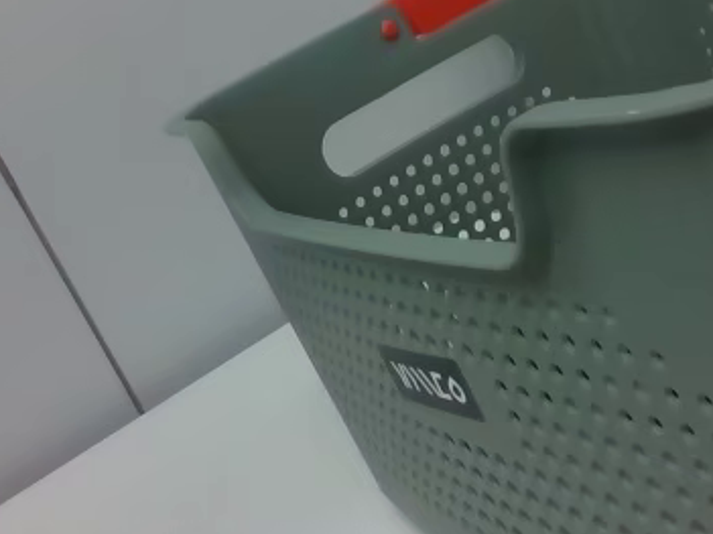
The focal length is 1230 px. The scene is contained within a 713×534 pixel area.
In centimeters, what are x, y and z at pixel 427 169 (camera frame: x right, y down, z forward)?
(3.3, -4.6, 57.6)

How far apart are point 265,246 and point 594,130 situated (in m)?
0.235

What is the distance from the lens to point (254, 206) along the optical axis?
0.441 metres

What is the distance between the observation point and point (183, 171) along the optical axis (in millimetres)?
814

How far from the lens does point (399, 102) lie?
2.854 ft

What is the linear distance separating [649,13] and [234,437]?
1.064 feet

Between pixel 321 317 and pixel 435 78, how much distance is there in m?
0.463

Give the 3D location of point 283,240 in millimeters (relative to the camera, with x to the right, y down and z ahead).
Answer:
(-25, -9, 416)

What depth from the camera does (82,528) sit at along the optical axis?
0.679 meters

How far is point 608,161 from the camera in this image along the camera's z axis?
0.241 meters

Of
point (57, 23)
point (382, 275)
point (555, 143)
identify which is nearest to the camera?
point (555, 143)

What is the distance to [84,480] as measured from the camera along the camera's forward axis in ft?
2.441

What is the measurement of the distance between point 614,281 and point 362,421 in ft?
0.770

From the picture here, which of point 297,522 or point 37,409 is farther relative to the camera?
point 37,409

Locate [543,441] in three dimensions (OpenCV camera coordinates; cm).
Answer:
(5.2, 4.8, 34.1)

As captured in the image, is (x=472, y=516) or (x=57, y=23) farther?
(x=57, y=23)

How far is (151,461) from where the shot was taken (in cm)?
72.1

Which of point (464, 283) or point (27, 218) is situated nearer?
point (464, 283)

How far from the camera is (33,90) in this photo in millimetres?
765

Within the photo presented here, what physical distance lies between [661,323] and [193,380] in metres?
0.604

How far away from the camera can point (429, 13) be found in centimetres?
56.9

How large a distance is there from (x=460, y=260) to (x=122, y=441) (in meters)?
0.506

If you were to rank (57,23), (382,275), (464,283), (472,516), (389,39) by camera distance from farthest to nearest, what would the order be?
(57,23)
(389,39)
(472,516)
(382,275)
(464,283)
